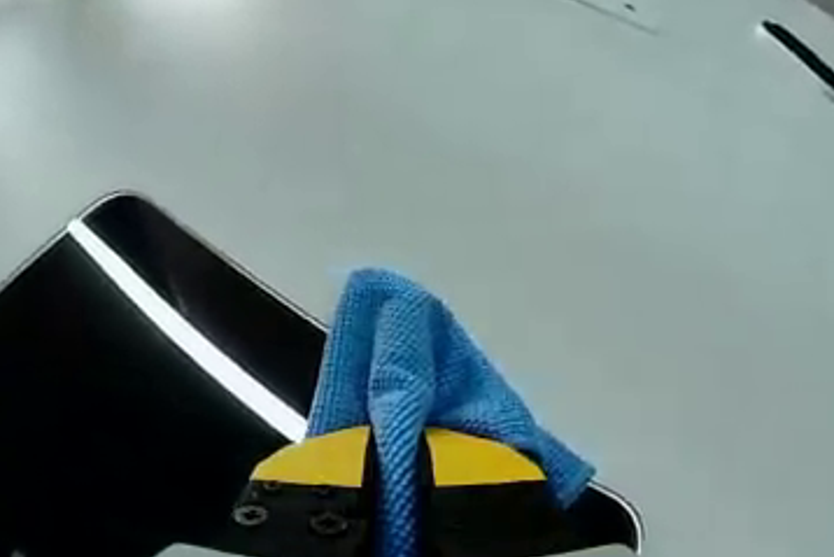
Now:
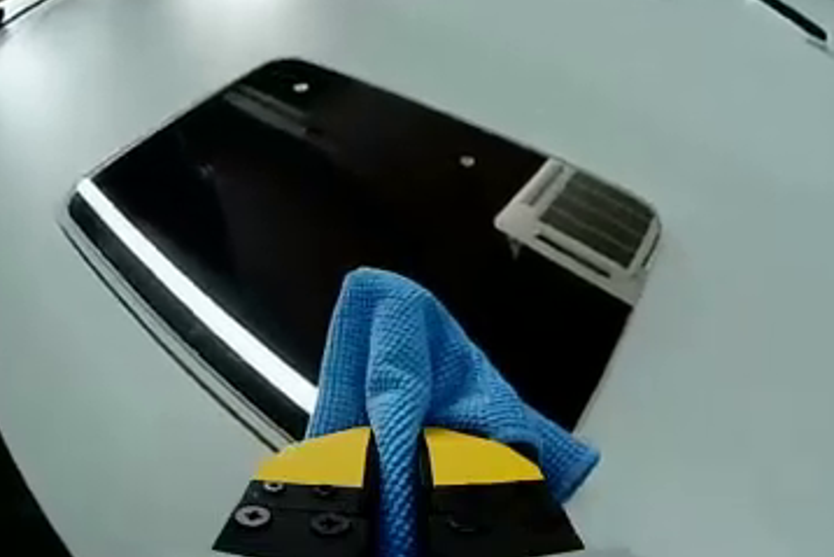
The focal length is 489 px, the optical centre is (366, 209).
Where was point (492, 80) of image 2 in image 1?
[426, 243]
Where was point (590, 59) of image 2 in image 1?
[578, 180]
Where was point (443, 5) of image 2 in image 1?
[372, 71]
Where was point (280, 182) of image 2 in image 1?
[96, 468]
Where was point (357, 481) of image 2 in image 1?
on the gripper
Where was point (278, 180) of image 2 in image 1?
[93, 463]
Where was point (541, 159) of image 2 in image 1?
hidden
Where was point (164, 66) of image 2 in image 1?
out of view
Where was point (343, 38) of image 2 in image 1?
[217, 143]
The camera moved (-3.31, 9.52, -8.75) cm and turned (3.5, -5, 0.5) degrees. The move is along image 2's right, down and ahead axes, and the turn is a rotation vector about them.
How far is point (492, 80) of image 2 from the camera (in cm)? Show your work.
In image 1: (426, 243)
Lens distortion: small
Corrected for the turn = (426, 243) rotated by (-3.5, 5, -0.5) degrees = (471, 273)
Disparity in y = 273 - 80 = 193 px
Pixels from centre = 273 - 209 = 64 px
Depth = (focal length · move down - pixels from centre · move ahead) / disparity = (489 · 9.52 - 64 · (-8.75)) / 193 = (4655.28 - (-560)) / 193 = 5215.28 / 193 = 27.0 cm
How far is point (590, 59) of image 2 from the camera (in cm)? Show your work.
In image 1: (578, 180)
Lens distortion: too large to triangulate
Depth by eye ≈ 28.2 cm
